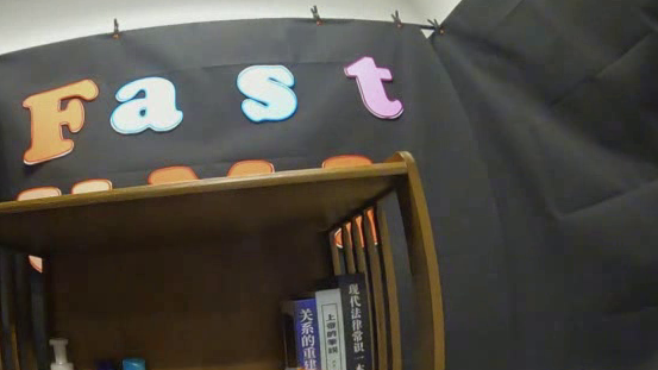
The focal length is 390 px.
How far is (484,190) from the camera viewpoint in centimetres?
167.3

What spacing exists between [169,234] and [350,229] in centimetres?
29.4

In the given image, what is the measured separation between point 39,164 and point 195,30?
3.452ft

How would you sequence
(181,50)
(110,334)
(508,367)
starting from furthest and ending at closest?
(181,50) → (508,367) → (110,334)

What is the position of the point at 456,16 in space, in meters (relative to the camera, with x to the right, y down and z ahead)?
(0.749, -0.995, 1.803)

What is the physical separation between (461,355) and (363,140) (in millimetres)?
1082

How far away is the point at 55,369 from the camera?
48.0 cm

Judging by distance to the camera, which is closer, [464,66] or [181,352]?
[181,352]

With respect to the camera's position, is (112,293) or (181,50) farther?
(181,50)

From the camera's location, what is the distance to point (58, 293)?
58.4 centimetres

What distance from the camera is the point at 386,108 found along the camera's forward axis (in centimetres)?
181.2

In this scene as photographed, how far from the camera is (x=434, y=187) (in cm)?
161.6

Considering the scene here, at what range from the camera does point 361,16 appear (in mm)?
2353

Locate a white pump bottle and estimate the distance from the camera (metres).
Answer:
(60, 364), 0.489 metres

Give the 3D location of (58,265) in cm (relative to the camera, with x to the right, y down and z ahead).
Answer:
(-51.1, 17.7, 60.3)

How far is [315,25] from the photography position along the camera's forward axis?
1.916 meters

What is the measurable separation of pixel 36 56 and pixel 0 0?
0.962 m

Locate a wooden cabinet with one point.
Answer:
[183,255]

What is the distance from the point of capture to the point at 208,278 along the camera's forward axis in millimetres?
674
